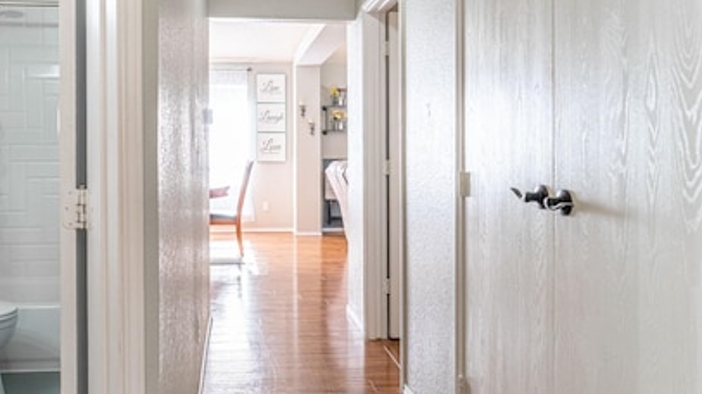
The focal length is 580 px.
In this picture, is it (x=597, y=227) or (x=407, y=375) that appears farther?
(x=407, y=375)

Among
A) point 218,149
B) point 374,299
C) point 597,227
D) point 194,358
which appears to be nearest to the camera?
point 597,227

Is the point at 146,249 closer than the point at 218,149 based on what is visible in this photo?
Yes

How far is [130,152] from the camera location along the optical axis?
1.19 meters

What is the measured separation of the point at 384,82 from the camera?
383cm

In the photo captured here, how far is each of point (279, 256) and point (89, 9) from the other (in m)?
5.52

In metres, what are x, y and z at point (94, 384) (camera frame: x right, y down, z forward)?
(-0.57, 0.42, 1.26)

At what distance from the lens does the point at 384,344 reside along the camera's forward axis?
3.78 meters

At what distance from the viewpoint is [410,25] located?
2861 millimetres

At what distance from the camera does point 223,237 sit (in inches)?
298

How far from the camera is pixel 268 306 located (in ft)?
14.8

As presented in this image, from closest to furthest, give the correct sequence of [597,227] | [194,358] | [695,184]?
[695,184]
[597,227]
[194,358]

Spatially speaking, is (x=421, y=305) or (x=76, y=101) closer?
(x=76, y=101)

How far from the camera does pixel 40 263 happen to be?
3322 millimetres

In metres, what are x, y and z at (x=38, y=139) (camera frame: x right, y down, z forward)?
(-1.87, -0.34, 3.27)

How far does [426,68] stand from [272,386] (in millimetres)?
1783

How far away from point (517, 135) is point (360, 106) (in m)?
2.16

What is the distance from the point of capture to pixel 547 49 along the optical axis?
62.6 inches

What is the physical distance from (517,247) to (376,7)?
7.63 feet

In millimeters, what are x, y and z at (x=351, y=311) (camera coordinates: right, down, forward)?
(-9, 821, 4267)

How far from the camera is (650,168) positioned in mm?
1214

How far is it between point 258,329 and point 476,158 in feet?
7.80

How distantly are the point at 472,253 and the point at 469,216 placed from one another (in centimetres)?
13
